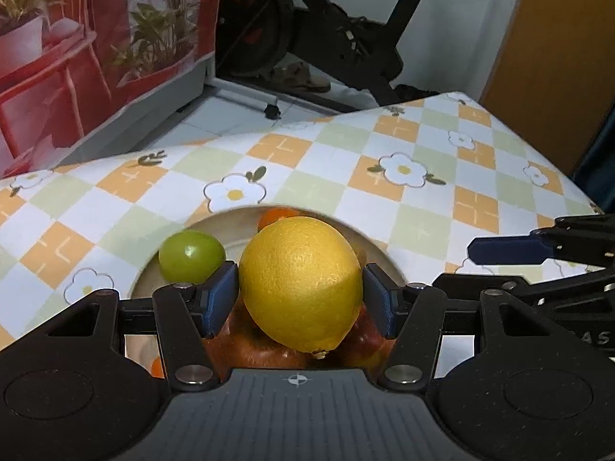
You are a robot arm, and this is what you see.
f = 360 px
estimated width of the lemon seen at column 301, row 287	0.055 m.
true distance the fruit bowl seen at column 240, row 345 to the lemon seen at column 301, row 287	0.063 m.
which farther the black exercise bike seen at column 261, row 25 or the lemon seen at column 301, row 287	The black exercise bike.
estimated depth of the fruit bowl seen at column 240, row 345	0.165 m.
